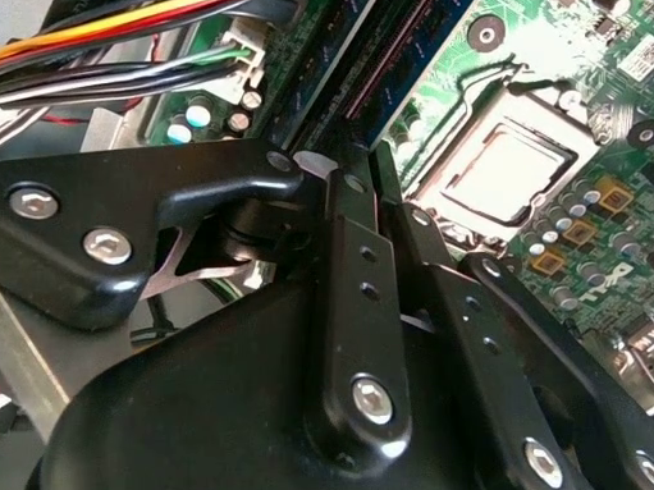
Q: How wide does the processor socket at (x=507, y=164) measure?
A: 54 millimeters
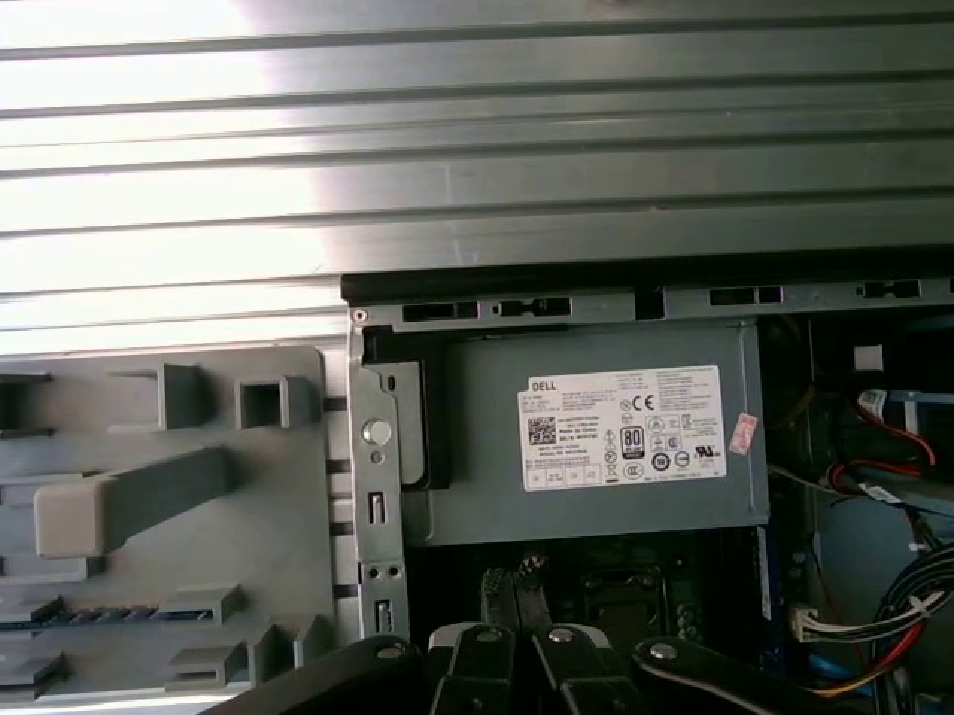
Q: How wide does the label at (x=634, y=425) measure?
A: 42 millimeters
